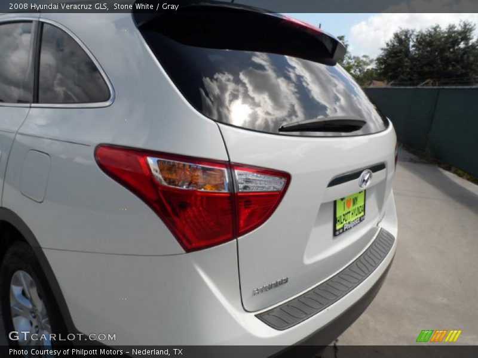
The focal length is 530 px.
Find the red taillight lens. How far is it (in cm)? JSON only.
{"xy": [197, 193], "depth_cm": 162.2}
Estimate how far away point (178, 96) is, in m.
1.66
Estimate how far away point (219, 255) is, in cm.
164.9
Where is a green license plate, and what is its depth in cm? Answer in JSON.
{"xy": [348, 212], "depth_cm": 206.9}
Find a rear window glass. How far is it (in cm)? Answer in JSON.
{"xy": [260, 84], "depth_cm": 185.1}
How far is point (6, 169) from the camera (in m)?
2.01
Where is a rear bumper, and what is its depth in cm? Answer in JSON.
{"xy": [191, 299], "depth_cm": 162.5}
